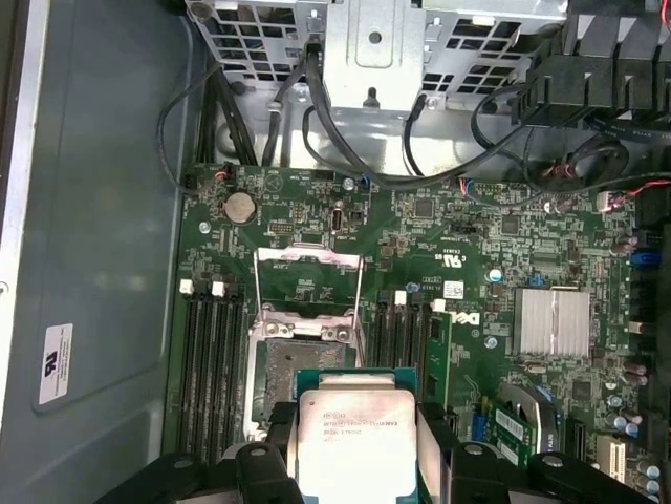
Query: From where this photo was taken, how far away is the spot at (542, 65) in metres? Tell me briefly.
Result: The camera is 0.211 m from the spot at (542, 65).
Query: The silver heat sink at (552, 320) is how far from the cpu cover at (309, 254) in metres? Tell me briefly.
Result: Best guess: 0.160 m.
Query: Compute the depth of the silver heat sink at (552, 320) in camera coordinates. (in metres) Tell me briefly.
Result: Looks like 0.262 m.
Query: Next, the distance between the spot at (213, 214) and the spot at (594, 135). (in metres) Tell me briefly.
Result: It's about 0.252 m.
Query: What distance separates the cpu cover at (309, 254) from the camera in metres? Tell me briefly.
Result: It's 0.275 m away.
Query: what depth is the spot at (440, 236) at
(in metres) Tell me briefly.
Result: The spot at (440, 236) sits about 0.278 m away.
Query: What depth does the camera see the spot at (213, 214) at in metres? Tell me briefly.
Result: Depth: 0.281 m.
Query: Are the camera and the spot at (323, 473) separated by more than 0.29 m? Write 1 for yes and 0 for no.
Result: 0
